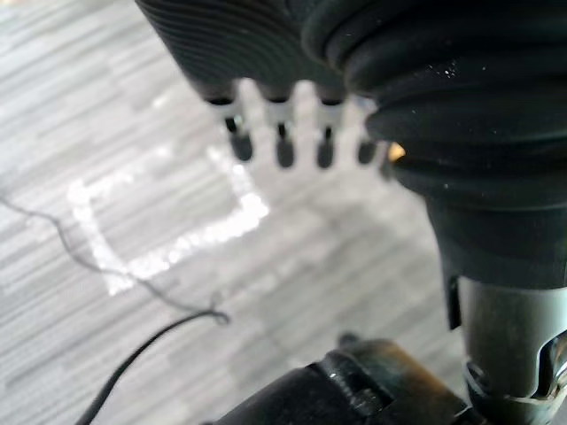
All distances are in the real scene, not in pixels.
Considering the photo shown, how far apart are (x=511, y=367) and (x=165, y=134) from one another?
2.711ft

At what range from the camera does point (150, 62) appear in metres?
0.806

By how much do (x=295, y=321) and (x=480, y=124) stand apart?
1.892ft

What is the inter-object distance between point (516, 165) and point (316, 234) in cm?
56.8

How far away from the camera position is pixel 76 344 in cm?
61.4

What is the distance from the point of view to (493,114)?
6.5 centimetres

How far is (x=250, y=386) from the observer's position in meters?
0.560

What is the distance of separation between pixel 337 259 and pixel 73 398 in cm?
66.2

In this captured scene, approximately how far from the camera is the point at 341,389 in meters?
0.124

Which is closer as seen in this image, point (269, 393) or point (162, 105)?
point (269, 393)

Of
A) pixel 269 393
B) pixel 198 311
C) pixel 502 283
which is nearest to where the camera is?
pixel 502 283

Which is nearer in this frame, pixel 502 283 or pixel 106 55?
pixel 502 283

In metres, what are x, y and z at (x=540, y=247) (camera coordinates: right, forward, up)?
(0.072, 0.078, -0.008)

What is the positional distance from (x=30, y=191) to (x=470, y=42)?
3.238 ft

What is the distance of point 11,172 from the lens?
28.77 inches

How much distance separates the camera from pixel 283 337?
0.581 meters

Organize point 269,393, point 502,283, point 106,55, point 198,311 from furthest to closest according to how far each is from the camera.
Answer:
point 106,55 > point 198,311 > point 269,393 > point 502,283

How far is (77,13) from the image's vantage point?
0.876 metres

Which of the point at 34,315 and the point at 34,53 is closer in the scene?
the point at 34,315

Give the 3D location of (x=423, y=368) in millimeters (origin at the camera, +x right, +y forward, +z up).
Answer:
(65, 135, -74)

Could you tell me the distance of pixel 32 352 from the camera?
2.016 ft

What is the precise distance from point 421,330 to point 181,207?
2.053 feet

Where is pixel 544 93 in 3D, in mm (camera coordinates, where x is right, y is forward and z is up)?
(57, 60, 29)
